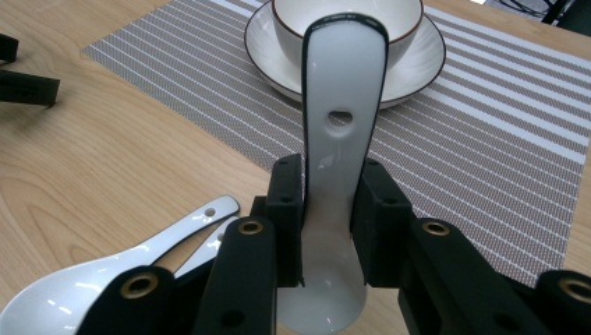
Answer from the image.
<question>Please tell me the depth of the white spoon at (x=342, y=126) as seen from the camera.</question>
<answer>81 millimetres</answer>
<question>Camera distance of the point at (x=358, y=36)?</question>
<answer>70 millimetres</answer>
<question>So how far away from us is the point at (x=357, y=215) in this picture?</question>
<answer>90 millimetres</answer>
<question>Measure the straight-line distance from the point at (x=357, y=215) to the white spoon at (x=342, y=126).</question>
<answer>27 millimetres</answer>
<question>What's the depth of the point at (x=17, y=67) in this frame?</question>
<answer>294 millimetres</answer>
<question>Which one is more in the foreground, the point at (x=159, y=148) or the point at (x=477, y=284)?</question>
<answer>the point at (x=477, y=284)</answer>
